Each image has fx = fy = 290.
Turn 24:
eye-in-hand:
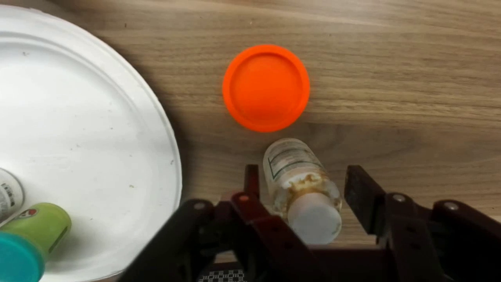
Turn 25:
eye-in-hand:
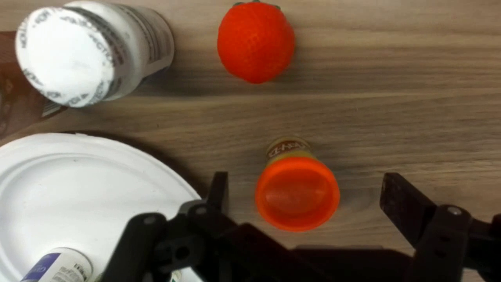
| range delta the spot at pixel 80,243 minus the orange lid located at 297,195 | 8.6 cm |
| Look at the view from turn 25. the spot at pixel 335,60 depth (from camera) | 19.4 cm |
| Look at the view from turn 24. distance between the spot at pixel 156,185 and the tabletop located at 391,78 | 20.4 cm |
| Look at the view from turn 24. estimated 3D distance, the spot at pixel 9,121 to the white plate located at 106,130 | 7.2 cm |
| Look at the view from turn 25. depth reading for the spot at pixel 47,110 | 17.7 cm |
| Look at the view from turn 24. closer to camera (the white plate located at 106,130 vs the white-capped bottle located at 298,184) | The white-capped bottle |
